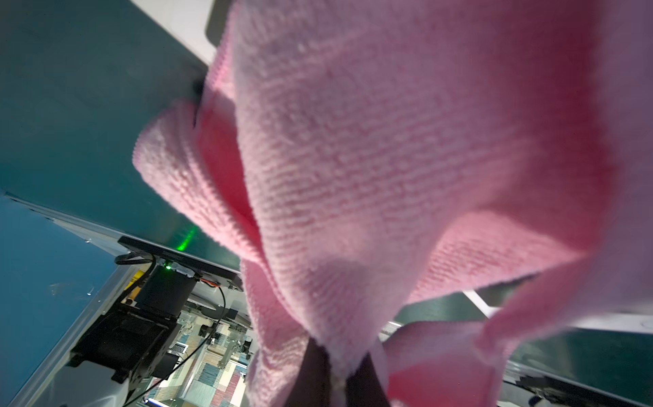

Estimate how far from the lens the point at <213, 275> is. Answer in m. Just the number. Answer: 0.331
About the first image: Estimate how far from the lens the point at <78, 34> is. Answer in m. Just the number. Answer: 0.079
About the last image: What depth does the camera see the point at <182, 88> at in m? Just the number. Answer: 0.086
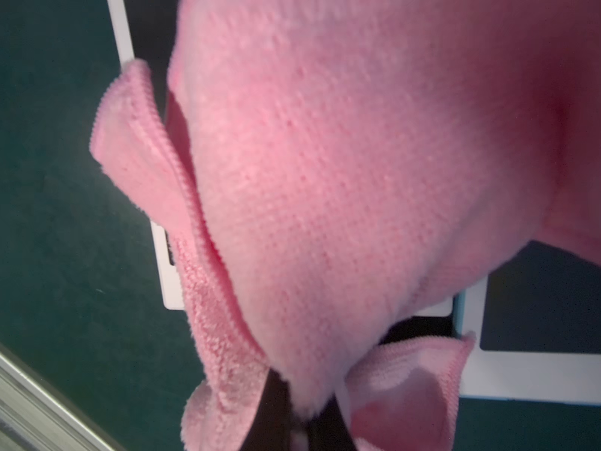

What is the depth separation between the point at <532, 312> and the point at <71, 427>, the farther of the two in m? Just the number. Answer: 0.058
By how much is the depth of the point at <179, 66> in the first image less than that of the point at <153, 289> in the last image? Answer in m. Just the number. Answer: 0.073
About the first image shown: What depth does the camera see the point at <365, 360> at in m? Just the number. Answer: 0.069
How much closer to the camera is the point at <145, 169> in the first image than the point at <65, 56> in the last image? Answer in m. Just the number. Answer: 0.042
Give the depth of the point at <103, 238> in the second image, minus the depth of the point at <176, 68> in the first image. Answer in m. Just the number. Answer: 0.065
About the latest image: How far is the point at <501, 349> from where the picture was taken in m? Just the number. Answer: 0.139
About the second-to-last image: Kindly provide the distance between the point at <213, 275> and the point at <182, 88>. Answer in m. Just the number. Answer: 0.302
